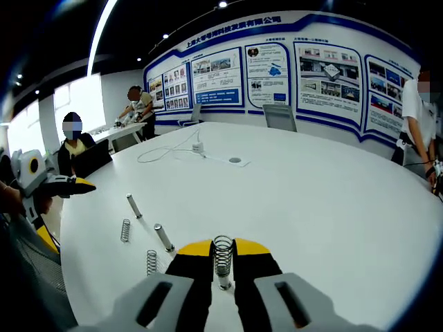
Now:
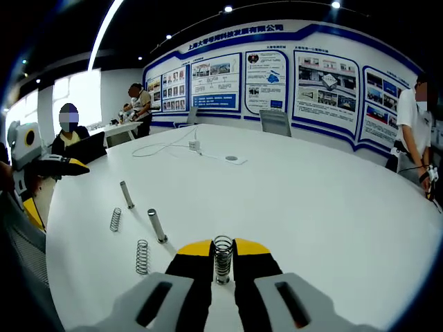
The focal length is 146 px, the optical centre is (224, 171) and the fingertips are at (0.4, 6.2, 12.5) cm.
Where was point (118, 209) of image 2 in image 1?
[127, 220]
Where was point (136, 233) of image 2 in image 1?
[145, 243]
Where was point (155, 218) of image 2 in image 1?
[161, 231]
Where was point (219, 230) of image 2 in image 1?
[221, 232]
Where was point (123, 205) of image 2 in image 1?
[131, 215]
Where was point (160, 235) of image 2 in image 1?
[167, 245]
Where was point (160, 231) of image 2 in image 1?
[167, 241]
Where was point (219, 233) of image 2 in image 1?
[220, 233]
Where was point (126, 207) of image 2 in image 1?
[134, 217]
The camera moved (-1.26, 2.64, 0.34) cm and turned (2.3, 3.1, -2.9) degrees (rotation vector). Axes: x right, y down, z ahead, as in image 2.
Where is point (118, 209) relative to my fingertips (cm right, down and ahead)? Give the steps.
In image 1: (127, 220)
Lens distortion: too large to triangulate
Depth ≈ 22.3 cm
Right of the camera ≈ -20.6 cm
Down from the camera ≈ 7.4 cm
From the fingertips = (right, down, depth) - fingertips = (-20.6, 7.4, 22.3) - (0.4, 6.2, 12.5) = (-21.0, 1.2, 9.8) cm
If I closed now, would that point be between the fingertips? no
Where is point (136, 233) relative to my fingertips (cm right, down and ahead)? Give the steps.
In image 1: (145, 243)
Lens distortion: too large to triangulate
Depth ≈ 19.0 cm
Right of the camera ≈ -14.4 cm
Down from the camera ≈ 10.2 cm
From the fingertips = (right, down, depth) - fingertips = (-14.4, 10.2, 19.0) - (0.4, 6.2, 12.5) = (-14.8, 4.0, 6.5) cm
If I closed now, would that point be between the fingertips? no
